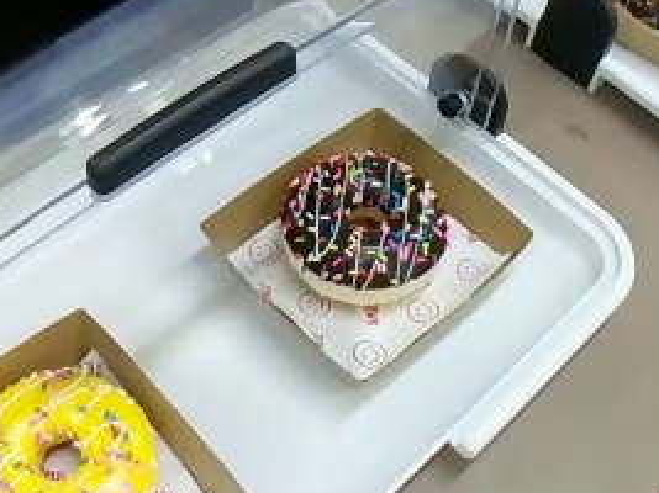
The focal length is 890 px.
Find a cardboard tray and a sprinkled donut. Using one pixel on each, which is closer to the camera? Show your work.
Cardboard tray: pixel (60, 346), depth ≈ 44.3 cm
Sprinkled donut: pixel (361, 215), depth ≈ 49.0 cm
Comparison: 44.3 < 49.0
Answer: cardboard tray
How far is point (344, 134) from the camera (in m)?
0.53
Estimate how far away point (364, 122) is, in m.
0.54
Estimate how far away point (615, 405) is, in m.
0.49
